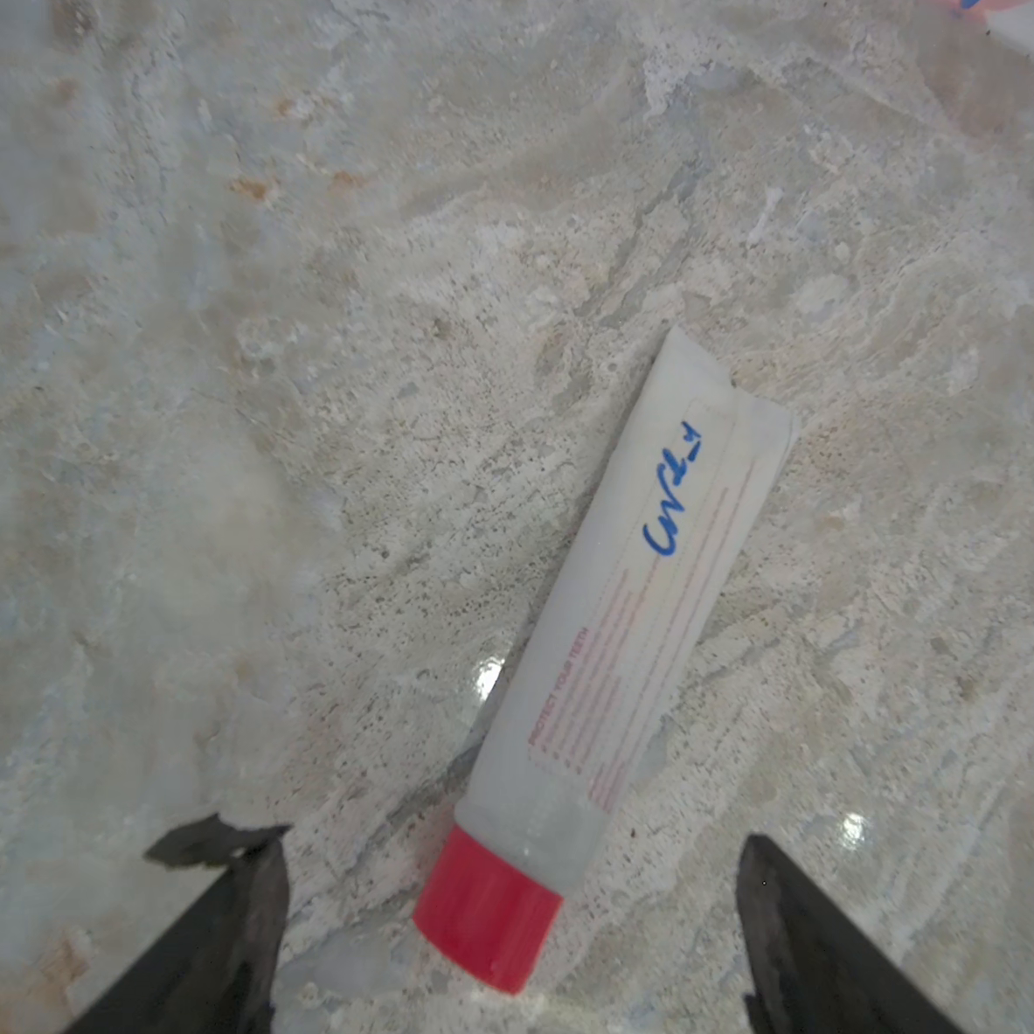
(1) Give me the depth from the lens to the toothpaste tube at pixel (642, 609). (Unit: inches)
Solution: Roughly 5.4 in.
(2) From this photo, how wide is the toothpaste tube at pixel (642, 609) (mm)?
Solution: roughly 34 mm
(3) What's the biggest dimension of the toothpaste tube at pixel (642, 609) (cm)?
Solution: Looks like 15.0 cm.
